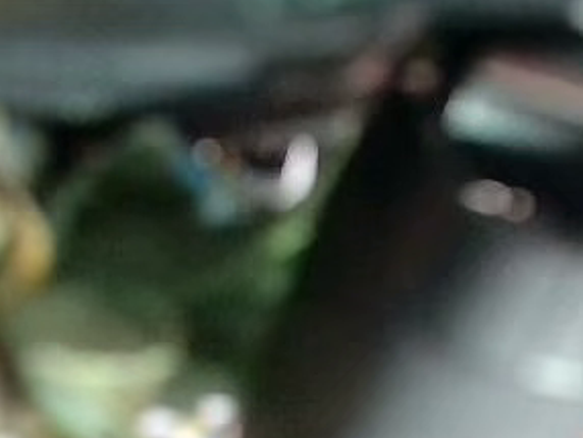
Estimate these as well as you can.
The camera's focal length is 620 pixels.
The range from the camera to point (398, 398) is 5.3 centimetres.
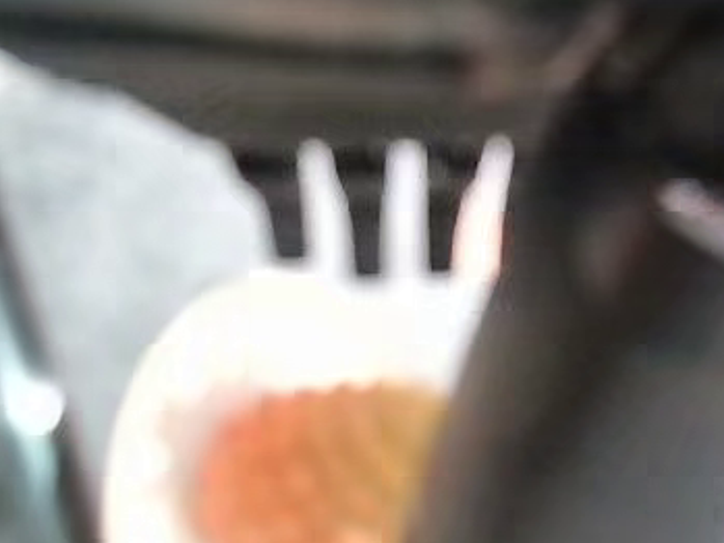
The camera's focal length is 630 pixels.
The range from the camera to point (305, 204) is 12.2 centimetres.
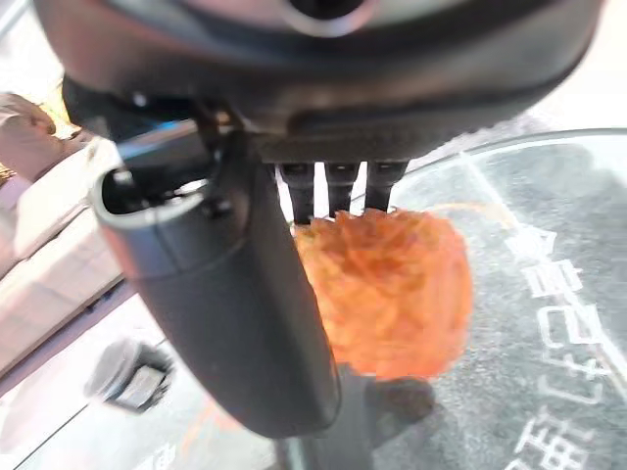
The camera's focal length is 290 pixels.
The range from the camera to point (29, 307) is 116.2 centimetres.
